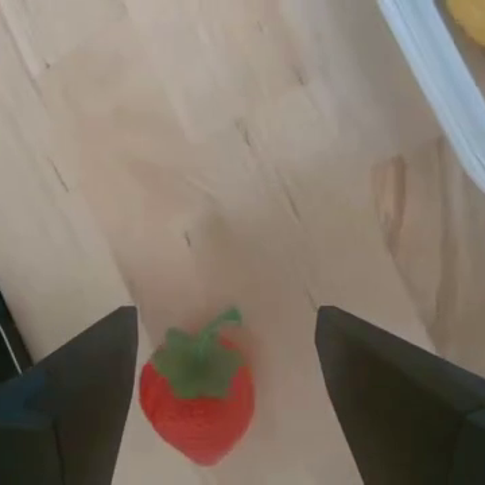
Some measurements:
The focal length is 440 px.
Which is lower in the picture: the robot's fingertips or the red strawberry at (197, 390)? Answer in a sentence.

In the picture, the red strawberry at (197, 390) appears lower than the robot's fingertips.

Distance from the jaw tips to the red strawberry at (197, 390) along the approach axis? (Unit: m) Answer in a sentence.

Looking down the gripper's axis, the fingertips are behind the red strawberry at (197, 390) by 0.019 metres.

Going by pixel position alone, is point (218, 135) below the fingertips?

No.

